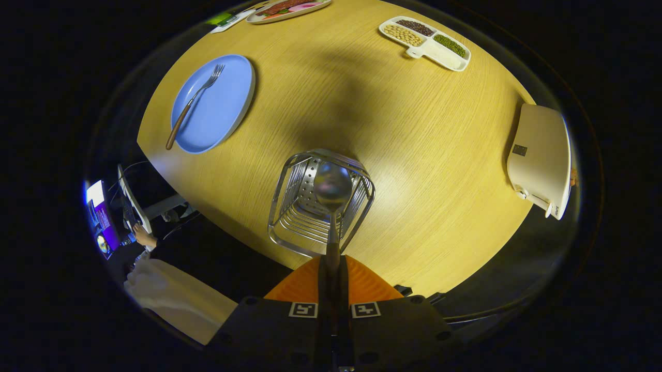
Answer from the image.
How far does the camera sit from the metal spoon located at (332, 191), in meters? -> Looks like 0.181 meters.
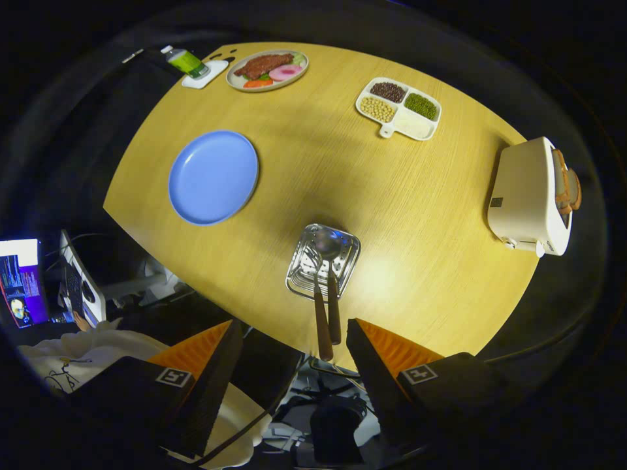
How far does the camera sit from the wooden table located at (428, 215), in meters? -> Looks like 0.329 meters.
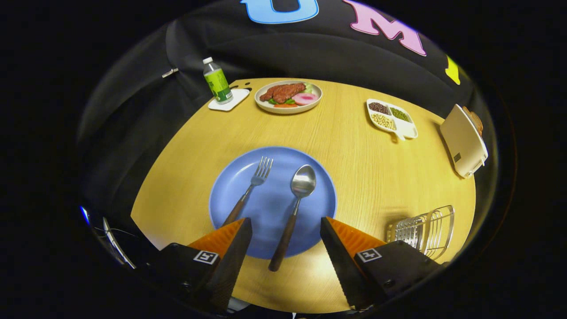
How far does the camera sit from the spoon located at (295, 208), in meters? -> Looks like 0.206 meters.
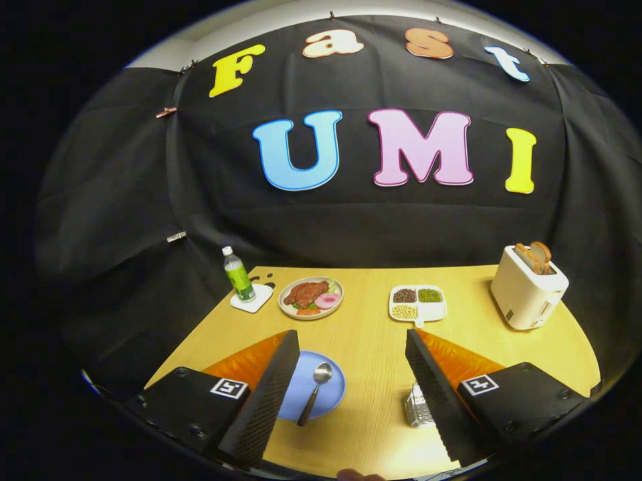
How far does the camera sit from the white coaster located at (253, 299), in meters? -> Looks like 0.697 meters.
